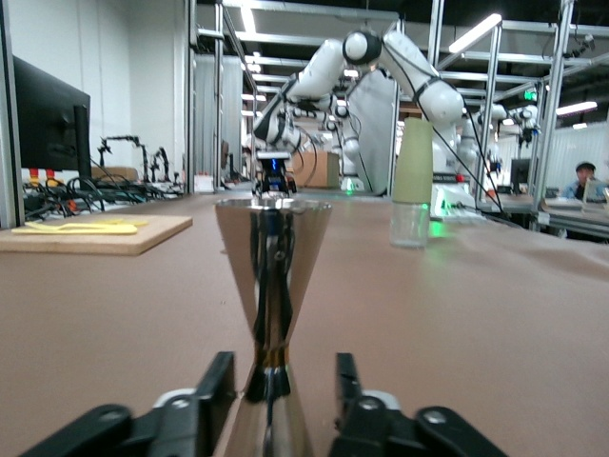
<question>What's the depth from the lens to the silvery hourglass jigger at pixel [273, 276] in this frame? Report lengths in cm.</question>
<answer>Its depth is about 11.5 cm.</answer>
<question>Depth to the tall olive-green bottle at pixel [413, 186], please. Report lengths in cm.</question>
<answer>The camera is 66.4 cm from the tall olive-green bottle at pixel [413, 186].</answer>
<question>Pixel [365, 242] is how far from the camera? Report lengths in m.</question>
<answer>Somewhere near 0.724 m.</answer>
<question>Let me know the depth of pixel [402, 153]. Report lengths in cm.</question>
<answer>Estimated at 67.7 cm.</answer>
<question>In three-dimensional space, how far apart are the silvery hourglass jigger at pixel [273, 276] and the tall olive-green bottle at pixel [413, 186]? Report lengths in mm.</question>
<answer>Just about 593 mm.</answer>
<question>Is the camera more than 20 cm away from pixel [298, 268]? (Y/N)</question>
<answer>N</answer>
